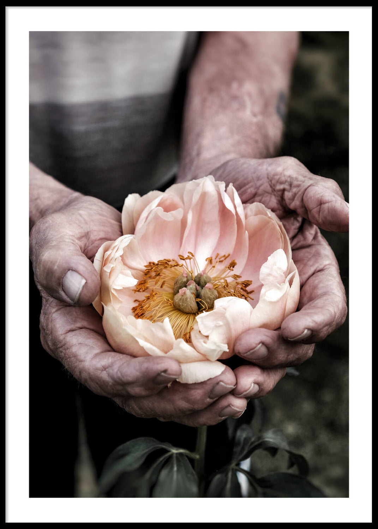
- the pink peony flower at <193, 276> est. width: 120 mm
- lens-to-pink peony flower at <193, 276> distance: 473 mm
